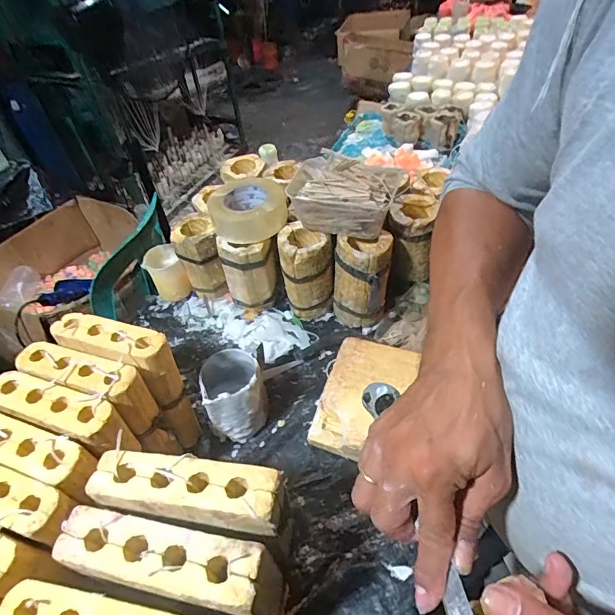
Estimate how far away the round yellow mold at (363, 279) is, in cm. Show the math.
Opposite edges: (364, 240), (360, 327)
Physical span: about 15.1 cm
Span in the image = sqrt((364 - 360)^2 + (327 - 240)^2) = 87 px
Focal length: about 420 px
Depth = focal length * physical span / span in the image = 420 * 15.1 / 87 = 72.9 cm
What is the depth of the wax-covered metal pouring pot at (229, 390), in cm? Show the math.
Opposite edges: (234, 348), (234, 442)
Physical span: about 14.0 cm
Span in the image = 442 - 348 = 94 px
Depth = focal length * physical span / span in the image = 420 * 14.0 / 94 = 62.6 cm
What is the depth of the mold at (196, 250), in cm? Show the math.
Opposite edges: (188, 215), (214, 299)
Physical span: about 16.6 cm
Span in the image = sqrt((214 - 188)^2 + (299 - 215)^2) = 88 px
Depth = focal length * physical span / span in the image = 420 * 16.6 / 88 = 79.2 cm
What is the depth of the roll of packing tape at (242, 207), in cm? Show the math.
Opposite edges: (207, 211), (288, 211)
Physical span: about 14.0 cm
Span in the image = 288 - 207 = 81 px
Depth = focal length * physical span / span in the image = 420 * 14.0 / 81 = 72.6 cm
